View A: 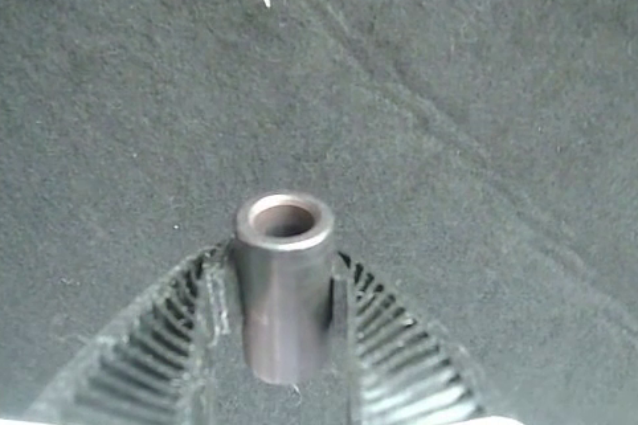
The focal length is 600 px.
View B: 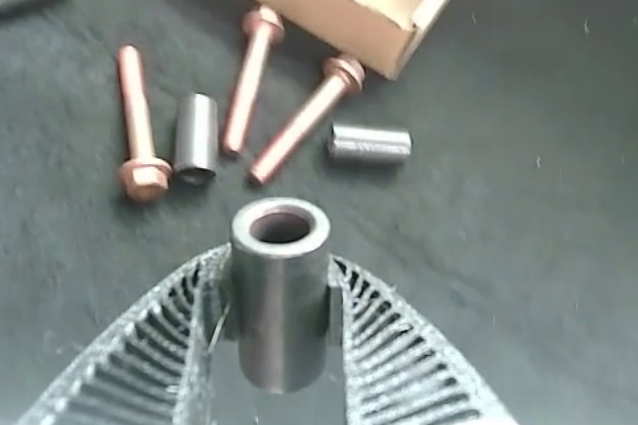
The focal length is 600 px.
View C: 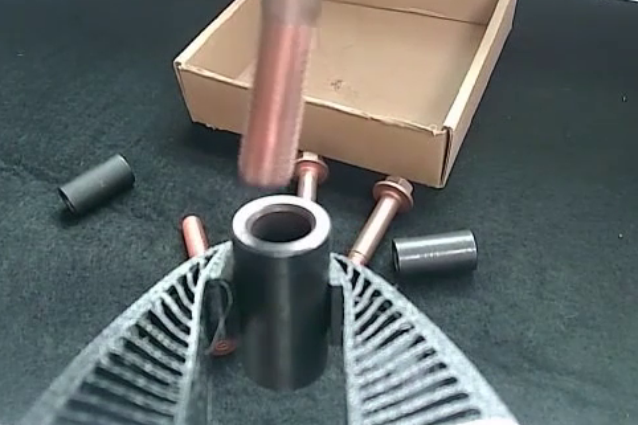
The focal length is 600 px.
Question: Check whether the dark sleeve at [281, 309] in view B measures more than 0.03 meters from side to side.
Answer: No.

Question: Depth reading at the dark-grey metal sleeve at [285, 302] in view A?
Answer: 0.116 meters.

